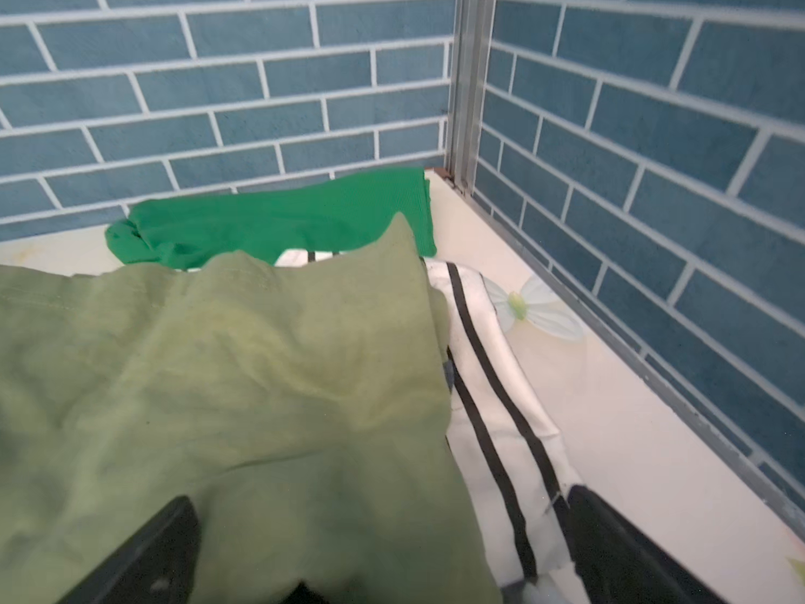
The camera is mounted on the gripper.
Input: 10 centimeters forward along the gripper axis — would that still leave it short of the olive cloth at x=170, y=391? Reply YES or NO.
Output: NO
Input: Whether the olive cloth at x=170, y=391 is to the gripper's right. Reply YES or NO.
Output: NO
